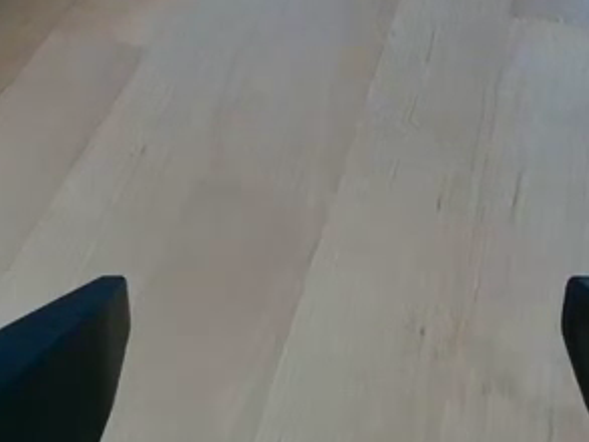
Please report the distance between the lens and the surface at (x=296, y=217). Use m.
0.216 m

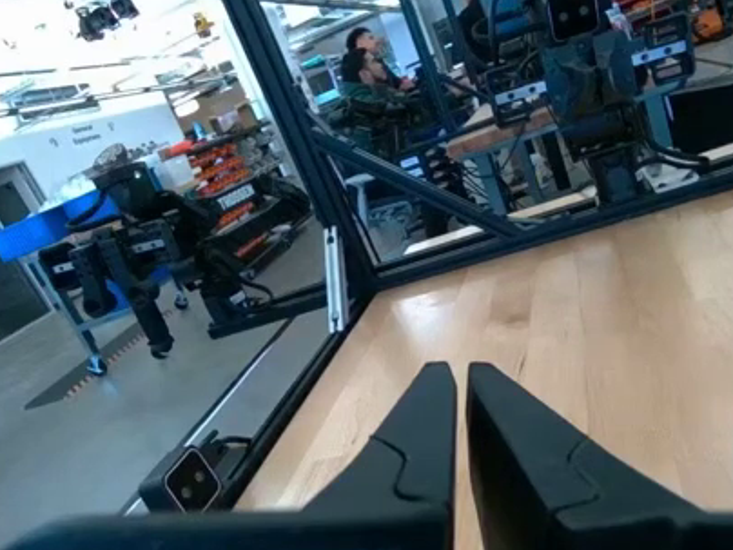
Please report the distance between the lens and the surface at (x=215, y=73). Use m.
5.413 m

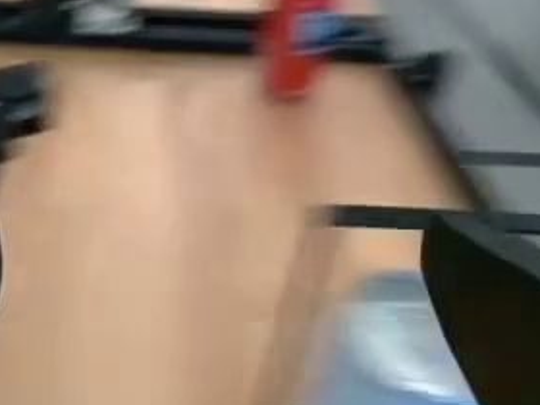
Please report the distance between the lens and the surface at (x=506, y=107). Use m.
2.398 m

